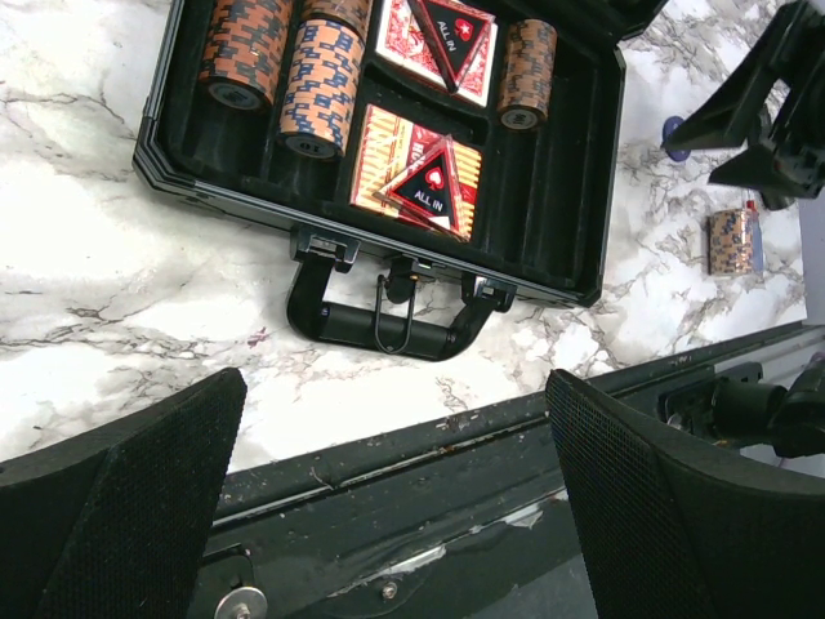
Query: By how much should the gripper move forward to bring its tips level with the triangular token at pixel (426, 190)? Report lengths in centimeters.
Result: 18.8 centimeters
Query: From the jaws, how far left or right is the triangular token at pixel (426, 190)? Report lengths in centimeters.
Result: 1.3 centimeters to the right
